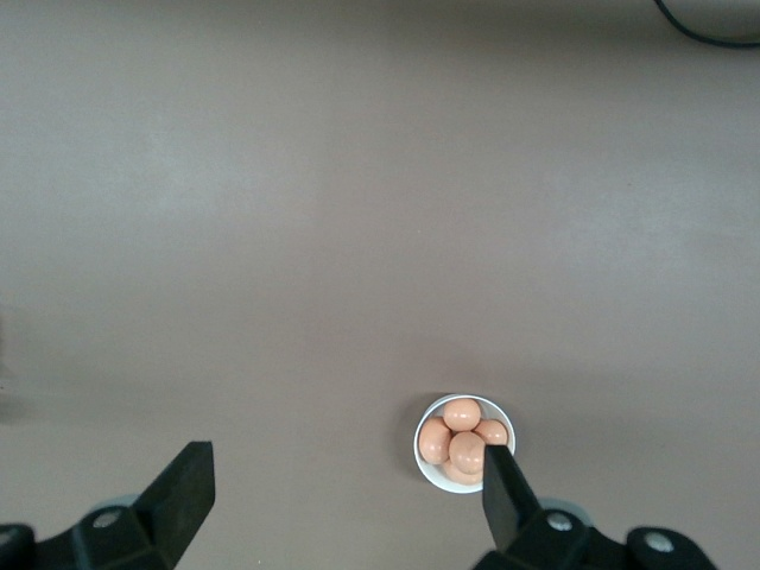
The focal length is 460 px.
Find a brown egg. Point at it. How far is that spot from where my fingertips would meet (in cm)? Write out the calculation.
Where the fingertips would meet: at (352, 454), depth ~ 16.4 cm
Brown egg: at (460, 412), depth ~ 52.6 cm
Forward = object depth - fingertip depth = 52.6 - 16.4 = 36.2 cm
Right of the fingertips ~ 10.0 cm
Down from the fingertips ~ 8.4 cm
Total distance = sqrt(forward**2 + right**2 + down**2) = sqrt(36.2**2 + 10.0**2 + 8.4**2) = 38.5 cm
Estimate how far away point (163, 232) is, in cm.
54.7
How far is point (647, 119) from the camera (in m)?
0.548
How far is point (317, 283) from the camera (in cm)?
55.6
